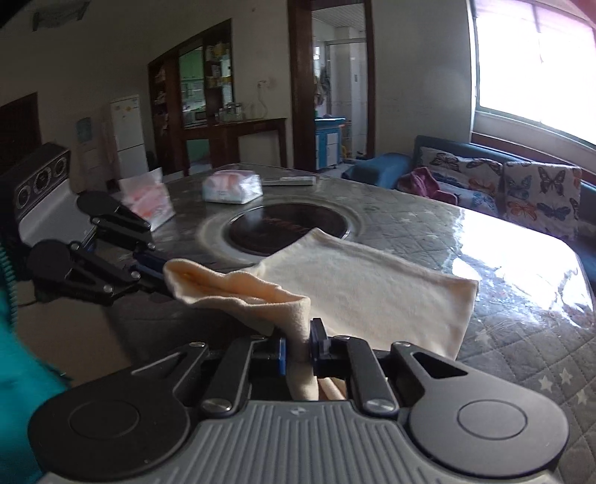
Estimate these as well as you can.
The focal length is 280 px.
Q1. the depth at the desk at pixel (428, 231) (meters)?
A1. 0.485 meters.

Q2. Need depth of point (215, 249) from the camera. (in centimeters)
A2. 45.1 centimeters.

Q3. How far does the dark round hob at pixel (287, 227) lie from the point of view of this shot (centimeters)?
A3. 51.7 centimeters.

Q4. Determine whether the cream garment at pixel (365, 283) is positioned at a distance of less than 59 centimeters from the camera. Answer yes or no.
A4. Yes.

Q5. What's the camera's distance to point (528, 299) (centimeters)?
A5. 29.6 centimeters.

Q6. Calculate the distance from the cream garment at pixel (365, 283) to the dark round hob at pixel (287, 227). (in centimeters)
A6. 22.1 centimeters.

